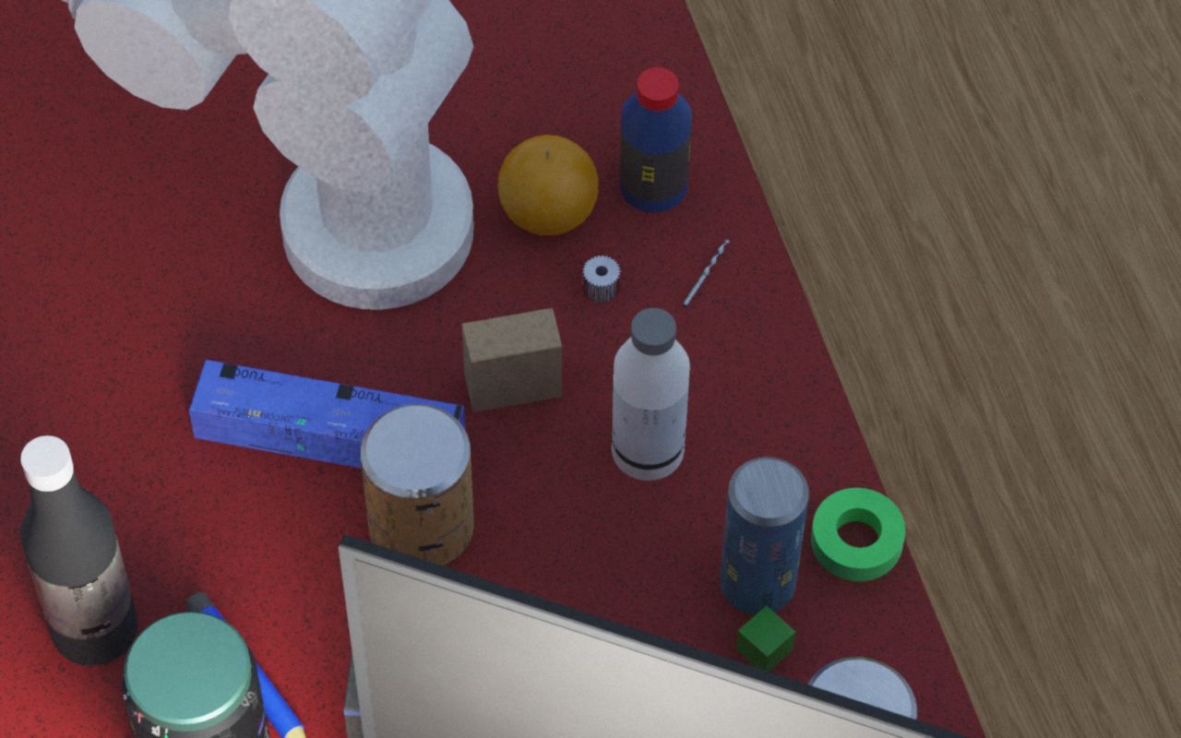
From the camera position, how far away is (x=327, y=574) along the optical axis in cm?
207.2

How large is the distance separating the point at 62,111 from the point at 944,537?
121.9 centimetres

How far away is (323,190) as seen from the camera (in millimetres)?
2143

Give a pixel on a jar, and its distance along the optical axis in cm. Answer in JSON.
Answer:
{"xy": [193, 681], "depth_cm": 187.4}

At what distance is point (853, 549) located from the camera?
2.065m

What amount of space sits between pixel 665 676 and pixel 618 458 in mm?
584

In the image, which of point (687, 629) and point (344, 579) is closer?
point (344, 579)

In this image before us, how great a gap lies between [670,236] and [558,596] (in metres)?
0.316

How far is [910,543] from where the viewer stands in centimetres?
313.8

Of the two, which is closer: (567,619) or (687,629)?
(567,619)

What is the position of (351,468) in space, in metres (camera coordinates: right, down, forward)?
(-0.170, 0.071, 2.118)

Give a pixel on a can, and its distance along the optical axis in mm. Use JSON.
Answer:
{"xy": [763, 534], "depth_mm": 1956}

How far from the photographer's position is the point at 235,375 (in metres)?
2.112

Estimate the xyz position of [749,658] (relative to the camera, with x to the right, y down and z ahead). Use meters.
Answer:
(0.109, 0.199, 2.035)

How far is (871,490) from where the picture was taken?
2.090m

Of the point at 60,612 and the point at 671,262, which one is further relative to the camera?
the point at 671,262

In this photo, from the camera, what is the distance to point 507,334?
82.62 inches

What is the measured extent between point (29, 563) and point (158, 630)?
0.357ft

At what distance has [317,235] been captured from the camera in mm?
2183
